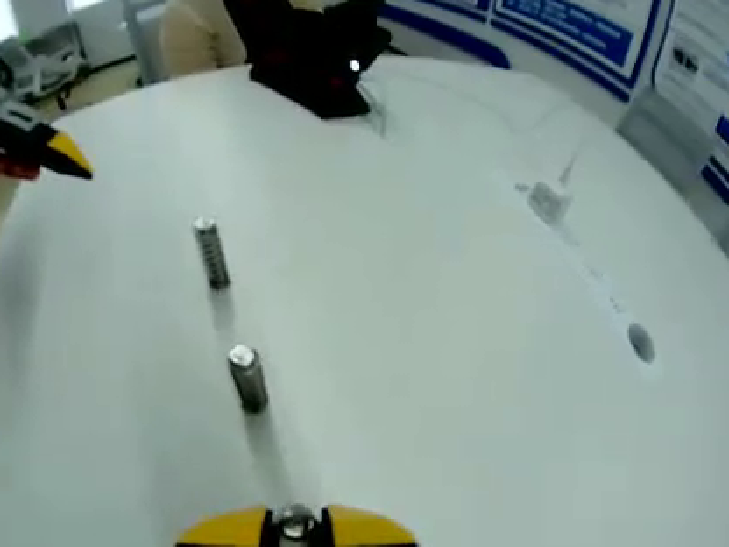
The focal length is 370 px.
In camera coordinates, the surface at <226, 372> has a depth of 20.7 cm.
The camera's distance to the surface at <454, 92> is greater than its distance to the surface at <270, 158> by 22.7 cm.
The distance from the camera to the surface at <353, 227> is 30.8 cm.
